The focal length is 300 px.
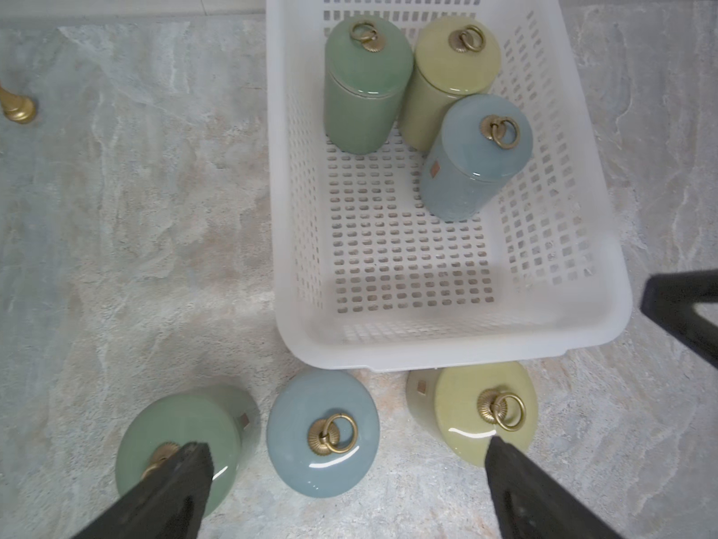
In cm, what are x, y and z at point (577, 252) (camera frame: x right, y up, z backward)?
(18.3, 1.3, -26.0)

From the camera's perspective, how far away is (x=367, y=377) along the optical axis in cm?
29.4

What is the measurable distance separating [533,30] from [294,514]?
0.468 m

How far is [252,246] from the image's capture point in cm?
31.0

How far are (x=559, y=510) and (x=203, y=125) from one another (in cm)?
39.8

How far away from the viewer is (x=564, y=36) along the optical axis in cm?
27.8

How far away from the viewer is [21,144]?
30.7 cm

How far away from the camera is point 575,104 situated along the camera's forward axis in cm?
26.1

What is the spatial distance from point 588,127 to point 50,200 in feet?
1.657

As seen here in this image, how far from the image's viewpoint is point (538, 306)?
11.46 inches

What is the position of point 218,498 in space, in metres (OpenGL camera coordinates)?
(-0.092, -0.139, -0.188)

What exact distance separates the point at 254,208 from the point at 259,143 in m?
0.073

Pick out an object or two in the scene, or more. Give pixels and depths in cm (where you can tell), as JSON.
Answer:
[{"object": "marbled table", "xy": [118, 232], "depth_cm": 29.8}, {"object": "green canister", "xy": [365, 92], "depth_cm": 26.6}, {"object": "blue canister", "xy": [473, 164], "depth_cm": 25.9}, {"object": "lid ring", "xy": [503, 134]}]

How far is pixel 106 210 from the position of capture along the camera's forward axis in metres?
0.302

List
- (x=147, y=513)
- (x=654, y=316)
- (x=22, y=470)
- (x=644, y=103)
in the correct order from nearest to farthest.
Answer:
(x=147, y=513)
(x=654, y=316)
(x=22, y=470)
(x=644, y=103)

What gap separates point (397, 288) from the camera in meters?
0.319

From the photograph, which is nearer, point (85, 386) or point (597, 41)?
point (85, 386)

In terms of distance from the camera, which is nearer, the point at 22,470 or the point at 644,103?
the point at 22,470
